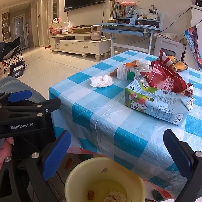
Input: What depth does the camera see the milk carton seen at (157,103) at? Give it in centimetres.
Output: 17.5 cm
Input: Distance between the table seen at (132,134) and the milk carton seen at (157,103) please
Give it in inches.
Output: 2.7 in
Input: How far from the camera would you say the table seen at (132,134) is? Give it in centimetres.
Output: 16.9 cm
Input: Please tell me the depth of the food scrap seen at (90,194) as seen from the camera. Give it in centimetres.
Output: 36.4 cm
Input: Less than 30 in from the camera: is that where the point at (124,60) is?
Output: yep
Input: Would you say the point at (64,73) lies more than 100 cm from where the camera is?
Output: yep
